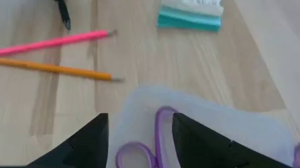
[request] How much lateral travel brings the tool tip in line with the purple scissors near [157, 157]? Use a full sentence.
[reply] The left-right offset of the purple scissors near [157, 157] with respect to the end effector is 0.9 in right.
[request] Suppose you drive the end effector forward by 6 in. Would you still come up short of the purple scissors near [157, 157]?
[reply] no
